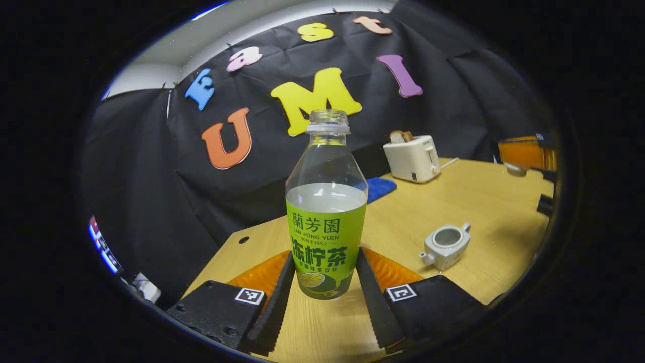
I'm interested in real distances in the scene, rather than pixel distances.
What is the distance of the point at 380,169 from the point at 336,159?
23.07 inches

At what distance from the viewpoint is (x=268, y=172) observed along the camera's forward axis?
623 mm

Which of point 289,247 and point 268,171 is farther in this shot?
point 268,171

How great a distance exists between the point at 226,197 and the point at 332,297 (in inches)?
27.40

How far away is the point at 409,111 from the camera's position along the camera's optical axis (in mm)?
570

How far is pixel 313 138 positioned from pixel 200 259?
34.92 inches

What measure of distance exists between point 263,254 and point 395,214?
37.3cm

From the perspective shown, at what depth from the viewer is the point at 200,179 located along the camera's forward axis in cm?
62.6

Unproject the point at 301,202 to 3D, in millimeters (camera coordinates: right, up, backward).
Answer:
(-13, -12, -98)

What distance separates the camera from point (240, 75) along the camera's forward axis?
22.13 inches

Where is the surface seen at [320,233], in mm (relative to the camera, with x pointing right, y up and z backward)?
(-1, -34, -97)

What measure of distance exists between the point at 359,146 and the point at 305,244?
1.850 feet

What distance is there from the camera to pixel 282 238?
0.457 m

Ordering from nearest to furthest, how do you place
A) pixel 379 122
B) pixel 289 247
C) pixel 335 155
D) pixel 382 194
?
pixel 335 155 < pixel 289 247 < pixel 382 194 < pixel 379 122

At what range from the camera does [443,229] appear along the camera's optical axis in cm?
17.1

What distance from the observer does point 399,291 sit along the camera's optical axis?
0.203ft

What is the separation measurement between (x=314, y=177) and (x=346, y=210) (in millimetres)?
31

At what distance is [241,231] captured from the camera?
62.7cm

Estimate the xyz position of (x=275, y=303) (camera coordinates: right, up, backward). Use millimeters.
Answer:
(-26, -75, -64)

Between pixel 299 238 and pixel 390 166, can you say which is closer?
pixel 299 238

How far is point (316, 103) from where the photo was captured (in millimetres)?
567

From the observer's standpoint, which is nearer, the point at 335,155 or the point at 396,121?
the point at 335,155

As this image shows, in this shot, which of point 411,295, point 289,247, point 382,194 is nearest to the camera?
point 411,295
